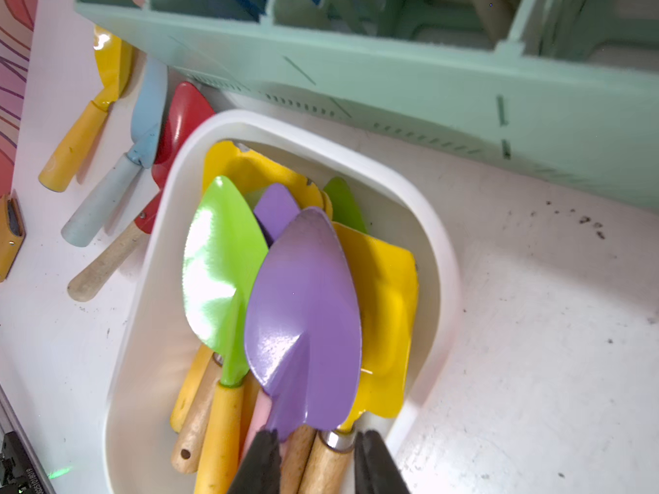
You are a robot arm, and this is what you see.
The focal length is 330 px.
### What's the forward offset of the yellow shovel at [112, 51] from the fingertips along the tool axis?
29.7cm

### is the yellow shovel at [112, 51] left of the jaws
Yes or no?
yes

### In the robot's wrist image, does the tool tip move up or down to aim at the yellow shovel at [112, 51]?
up

